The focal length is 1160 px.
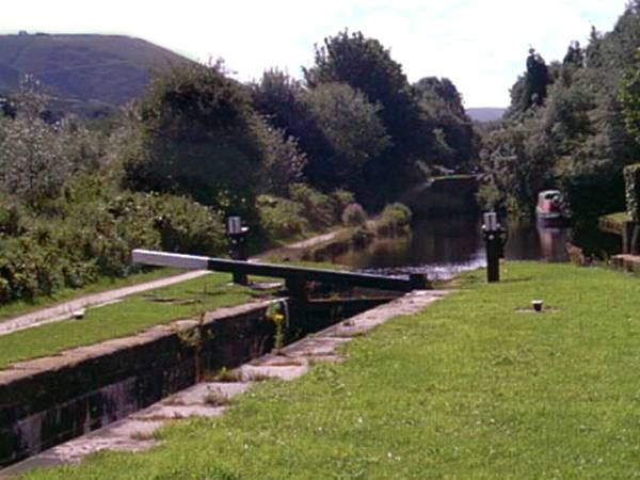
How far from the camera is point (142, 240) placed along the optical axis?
2647 cm

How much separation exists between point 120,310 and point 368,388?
895 cm

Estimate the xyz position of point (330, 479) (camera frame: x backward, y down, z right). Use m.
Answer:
(-6.38, 1.31, 0.06)

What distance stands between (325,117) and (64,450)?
170 ft

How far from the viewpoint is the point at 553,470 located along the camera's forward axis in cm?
642

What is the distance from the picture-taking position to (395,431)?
7520 mm

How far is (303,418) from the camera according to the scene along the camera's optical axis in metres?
8.06

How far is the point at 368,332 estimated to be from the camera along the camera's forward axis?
43.5ft

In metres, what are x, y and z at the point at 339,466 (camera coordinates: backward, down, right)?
(-6.67, 1.30, 0.11)

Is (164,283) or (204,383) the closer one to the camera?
(204,383)

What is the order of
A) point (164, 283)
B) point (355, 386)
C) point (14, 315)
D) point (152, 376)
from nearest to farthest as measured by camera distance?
point (355, 386)
point (152, 376)
point (14, 315)
point (164, 283)

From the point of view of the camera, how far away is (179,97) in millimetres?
36594

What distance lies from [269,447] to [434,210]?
62.7 m

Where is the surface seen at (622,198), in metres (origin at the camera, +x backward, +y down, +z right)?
(-47.94, -1.69, 12.47)

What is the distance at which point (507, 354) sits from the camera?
10.6 metres

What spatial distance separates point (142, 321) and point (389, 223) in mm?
37377

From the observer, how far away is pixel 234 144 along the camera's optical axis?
3678cm

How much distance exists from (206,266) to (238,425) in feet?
39.7

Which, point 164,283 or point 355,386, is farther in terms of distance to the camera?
point 164,283

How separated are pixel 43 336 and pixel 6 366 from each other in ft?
8.37

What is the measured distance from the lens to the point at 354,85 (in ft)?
235

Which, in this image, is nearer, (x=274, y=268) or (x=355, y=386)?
(x=355, y=386)

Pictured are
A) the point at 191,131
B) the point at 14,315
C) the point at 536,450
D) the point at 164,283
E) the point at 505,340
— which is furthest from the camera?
the point at 191,131
